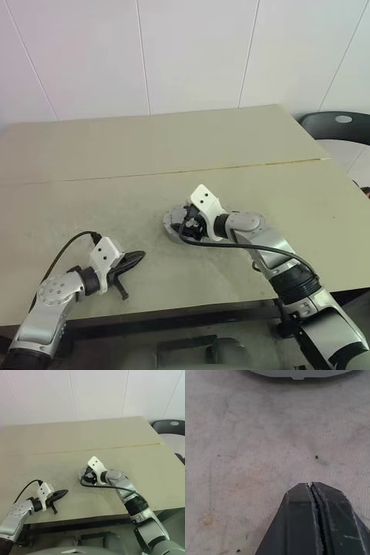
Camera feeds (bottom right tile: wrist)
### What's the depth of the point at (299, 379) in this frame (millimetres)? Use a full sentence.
The range from the camera to the point at (299, 379) is 133 mm.

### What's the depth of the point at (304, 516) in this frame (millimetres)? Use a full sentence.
The range from the camera to the point at (304, 516) is 75 mm.

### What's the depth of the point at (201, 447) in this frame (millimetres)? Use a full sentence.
The range from the camera to the point at (201, 447) is 115 mm.

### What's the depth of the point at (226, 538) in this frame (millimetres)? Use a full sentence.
The range from the camera to the point at (226, 538) is 89 mm.

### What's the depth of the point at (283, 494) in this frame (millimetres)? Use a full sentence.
The range from the camera to the point at (283, 494) is 97 mm.

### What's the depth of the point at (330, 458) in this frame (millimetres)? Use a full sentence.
The range from the camera to the point at (330, 458) is 106 mm.

